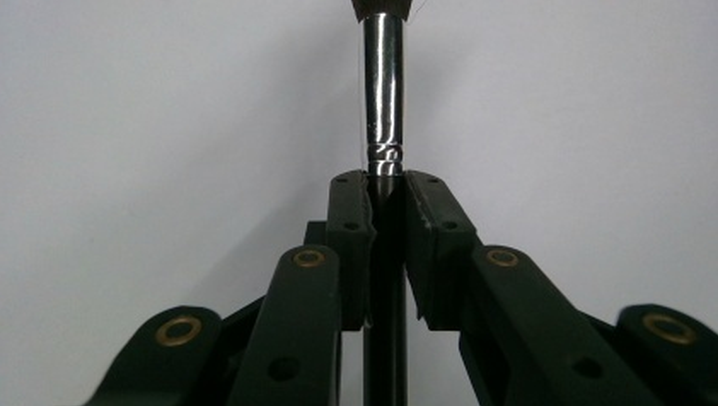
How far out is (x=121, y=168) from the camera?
0.451 ft

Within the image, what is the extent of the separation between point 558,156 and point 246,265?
13.3 centimetres

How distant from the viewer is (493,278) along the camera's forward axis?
6.6 centimetres

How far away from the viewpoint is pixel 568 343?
5.2 cm

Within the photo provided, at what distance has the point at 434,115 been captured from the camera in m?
0.154

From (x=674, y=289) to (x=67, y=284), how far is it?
227 millimetres

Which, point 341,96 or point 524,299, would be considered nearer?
point 524,299

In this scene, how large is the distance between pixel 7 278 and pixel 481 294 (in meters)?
0.153

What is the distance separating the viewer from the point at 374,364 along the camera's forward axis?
0.306 ft

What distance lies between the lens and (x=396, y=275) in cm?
9.1

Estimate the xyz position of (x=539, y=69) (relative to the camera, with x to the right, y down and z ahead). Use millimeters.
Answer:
(81, -60, 164)

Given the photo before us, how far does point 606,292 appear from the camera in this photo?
0.471 ft

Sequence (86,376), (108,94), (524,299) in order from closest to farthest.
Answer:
(524,299) → (86,376) → (108,94)

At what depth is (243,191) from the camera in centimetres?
14.0

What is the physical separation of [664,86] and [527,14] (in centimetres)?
7.1

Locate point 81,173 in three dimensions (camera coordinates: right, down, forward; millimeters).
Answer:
(-102, -11, 136)

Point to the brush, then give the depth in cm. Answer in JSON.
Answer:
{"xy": [384, 92], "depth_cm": 9.1}

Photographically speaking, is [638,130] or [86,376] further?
[638,130]
